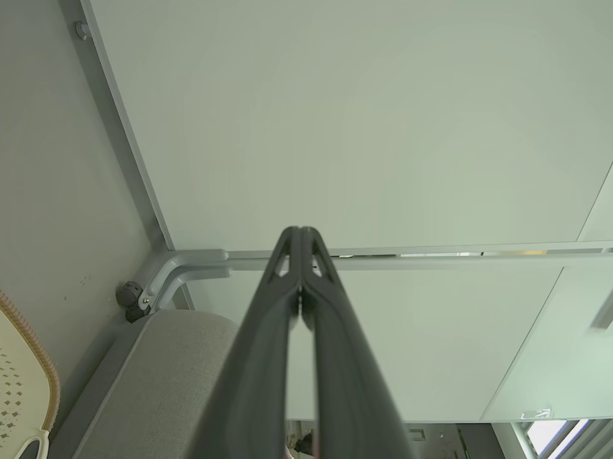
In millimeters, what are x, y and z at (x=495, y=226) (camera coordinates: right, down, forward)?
(502, -8, 849)

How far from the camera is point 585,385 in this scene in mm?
1291

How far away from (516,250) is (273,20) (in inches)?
34.41

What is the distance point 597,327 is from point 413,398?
0.72 m

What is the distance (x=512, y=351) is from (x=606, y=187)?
0.67 m

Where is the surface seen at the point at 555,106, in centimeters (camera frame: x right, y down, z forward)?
(52.6, -26.1, 66.1)

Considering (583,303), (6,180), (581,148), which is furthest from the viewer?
(583,303)

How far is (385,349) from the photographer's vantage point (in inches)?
45.96

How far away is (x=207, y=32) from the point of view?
595mm

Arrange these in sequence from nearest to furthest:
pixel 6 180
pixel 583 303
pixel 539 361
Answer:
1. pixel 6 180
2. pixel 583 303
3. pixel 539 361

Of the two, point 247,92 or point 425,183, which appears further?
point 425,183

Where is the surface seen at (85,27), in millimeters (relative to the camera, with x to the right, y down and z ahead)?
(-472, -435, 618)

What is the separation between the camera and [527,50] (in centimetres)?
60.1

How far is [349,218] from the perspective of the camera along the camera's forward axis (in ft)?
2.77

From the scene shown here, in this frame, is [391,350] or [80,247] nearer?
[80,247]

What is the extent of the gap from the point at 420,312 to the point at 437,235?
31.2 centimetres

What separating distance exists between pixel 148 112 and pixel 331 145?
42.6 cm

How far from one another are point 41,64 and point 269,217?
0.58 meters

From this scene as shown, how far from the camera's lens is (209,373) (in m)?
0.60

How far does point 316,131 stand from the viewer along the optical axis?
0.71m

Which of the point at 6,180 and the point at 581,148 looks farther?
the point at 581,148

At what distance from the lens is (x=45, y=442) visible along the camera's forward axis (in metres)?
0.37

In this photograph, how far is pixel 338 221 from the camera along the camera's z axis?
0.85 meters
